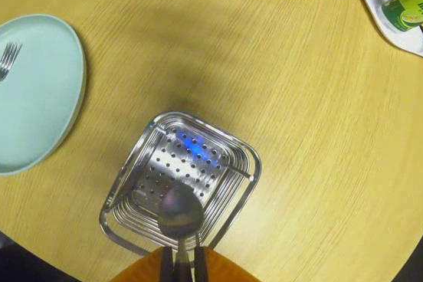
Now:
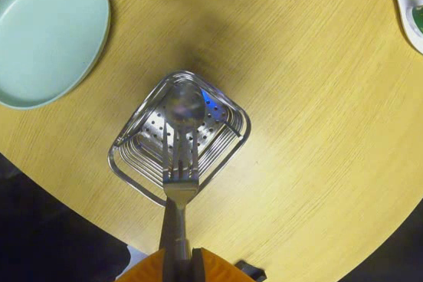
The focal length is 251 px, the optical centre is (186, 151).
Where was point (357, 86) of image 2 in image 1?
[353, 100]
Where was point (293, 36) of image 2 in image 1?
[278, 60]
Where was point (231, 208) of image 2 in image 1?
[252, 255]
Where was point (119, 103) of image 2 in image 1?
[108, 160]
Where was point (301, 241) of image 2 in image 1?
[332, 272]
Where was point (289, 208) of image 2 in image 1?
[313, 242]
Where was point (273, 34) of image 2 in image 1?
[257, 62]
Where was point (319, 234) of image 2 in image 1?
[349, 260]
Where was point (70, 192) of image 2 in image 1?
[70, 261]
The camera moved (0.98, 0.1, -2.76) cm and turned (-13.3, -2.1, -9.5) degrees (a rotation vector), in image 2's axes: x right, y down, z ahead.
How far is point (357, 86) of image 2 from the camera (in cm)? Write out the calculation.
Same point in image 1: (353, 100)
Lens distortion: too large to triangulate
Estimated depth ≈ 24.5 cm
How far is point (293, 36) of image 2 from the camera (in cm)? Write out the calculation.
Same point in image 1: (278, 60)
Lens distortion: too large to triangulate
Estimated depth ≈ 23.9 cm
